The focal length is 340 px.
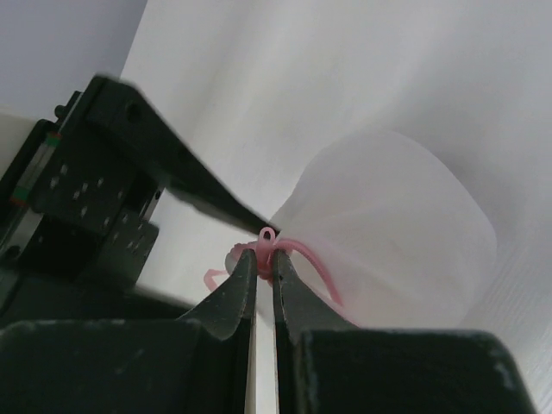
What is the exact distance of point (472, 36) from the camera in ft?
0.904

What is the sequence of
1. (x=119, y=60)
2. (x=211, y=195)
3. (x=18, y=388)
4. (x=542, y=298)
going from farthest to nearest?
(x=119, y=60) → (x=542, y=298) → (x=211, y=195) → (x=18, y=388)

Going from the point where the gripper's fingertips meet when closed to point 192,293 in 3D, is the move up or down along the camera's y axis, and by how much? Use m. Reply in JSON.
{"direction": "down", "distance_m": 0.091}

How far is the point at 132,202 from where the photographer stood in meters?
0.175

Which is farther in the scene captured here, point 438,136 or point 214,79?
point 214,79

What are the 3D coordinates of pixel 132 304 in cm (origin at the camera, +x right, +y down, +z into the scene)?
(-6.4, 4.2, 14.9)

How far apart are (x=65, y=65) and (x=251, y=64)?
411 mm

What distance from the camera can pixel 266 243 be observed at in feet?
0.500

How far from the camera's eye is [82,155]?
5.38 inches

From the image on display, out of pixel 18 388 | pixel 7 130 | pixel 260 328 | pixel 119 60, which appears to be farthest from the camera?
pixel 119 60

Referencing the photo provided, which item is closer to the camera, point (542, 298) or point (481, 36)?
point (542, 298)

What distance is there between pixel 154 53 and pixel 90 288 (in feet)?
1.698

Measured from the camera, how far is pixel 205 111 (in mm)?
462

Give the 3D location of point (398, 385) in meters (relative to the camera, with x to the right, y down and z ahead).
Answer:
(0.011, 0.016, 0.030)

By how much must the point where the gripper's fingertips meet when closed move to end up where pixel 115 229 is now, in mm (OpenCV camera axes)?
(-77, -10, 19)

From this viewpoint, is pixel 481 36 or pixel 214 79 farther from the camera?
pixel 214 79

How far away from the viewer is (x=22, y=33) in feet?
1.802

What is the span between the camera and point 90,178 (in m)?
0.144

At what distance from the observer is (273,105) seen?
1.288 ft

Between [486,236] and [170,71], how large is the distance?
0.479 meters

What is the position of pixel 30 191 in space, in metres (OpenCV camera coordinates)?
(-0.092, -0.007, 0.125)

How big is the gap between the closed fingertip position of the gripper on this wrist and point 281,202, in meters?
0.228

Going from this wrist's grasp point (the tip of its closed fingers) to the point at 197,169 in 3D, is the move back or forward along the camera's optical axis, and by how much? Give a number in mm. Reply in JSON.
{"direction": "forward", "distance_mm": 19}

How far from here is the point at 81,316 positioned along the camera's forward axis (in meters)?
0.133

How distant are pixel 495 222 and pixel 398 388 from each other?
275 mm

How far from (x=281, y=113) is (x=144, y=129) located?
0.260 metres

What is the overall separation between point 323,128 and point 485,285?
0.670 feet
